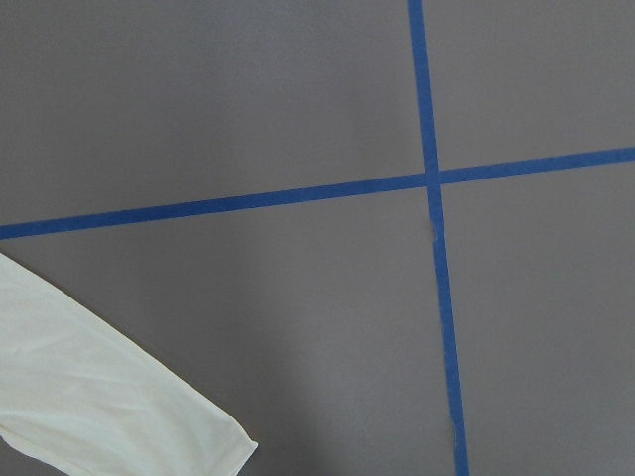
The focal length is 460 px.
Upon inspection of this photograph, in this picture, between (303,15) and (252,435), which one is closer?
(303,15)

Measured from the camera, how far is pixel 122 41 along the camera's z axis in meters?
0.322

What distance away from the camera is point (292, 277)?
0.335 meters

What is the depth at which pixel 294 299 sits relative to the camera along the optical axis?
336 millimetres

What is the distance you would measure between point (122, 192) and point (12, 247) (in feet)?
0.295

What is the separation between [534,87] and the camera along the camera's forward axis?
0.328 meters

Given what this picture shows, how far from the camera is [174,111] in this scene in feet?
1.069

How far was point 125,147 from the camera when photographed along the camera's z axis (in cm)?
32.7

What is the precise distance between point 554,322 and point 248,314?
0.226 metres

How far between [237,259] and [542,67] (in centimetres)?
25.8

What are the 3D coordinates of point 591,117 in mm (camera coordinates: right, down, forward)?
(197, -86, 330)

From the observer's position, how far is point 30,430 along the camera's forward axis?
335mm

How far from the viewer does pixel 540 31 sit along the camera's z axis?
326 millimetres

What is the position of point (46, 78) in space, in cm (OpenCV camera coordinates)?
(-19.3, -11.2, 32.3)

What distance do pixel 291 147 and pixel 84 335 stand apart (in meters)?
0.204

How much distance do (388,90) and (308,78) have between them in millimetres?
58

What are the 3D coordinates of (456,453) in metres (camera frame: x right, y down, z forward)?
(0.104, 0.164, 0.346)

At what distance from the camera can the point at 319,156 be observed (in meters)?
0.329

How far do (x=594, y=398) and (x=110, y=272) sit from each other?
37.2 cm
